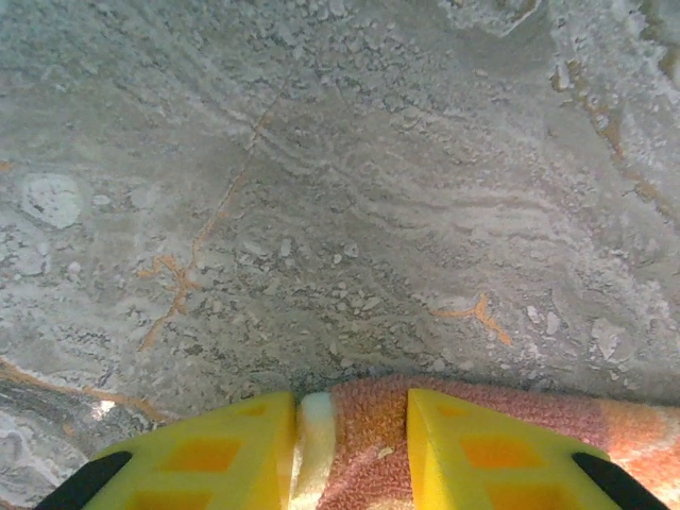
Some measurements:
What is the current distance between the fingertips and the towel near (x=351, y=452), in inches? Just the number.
0.3

